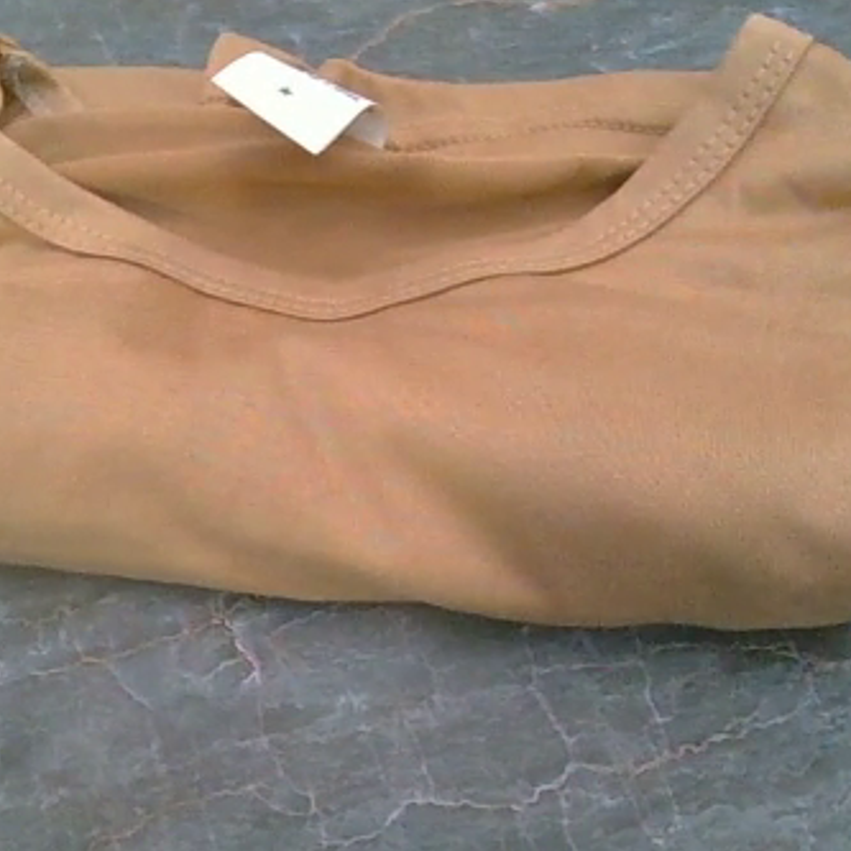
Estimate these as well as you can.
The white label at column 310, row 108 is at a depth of 0.19 m.
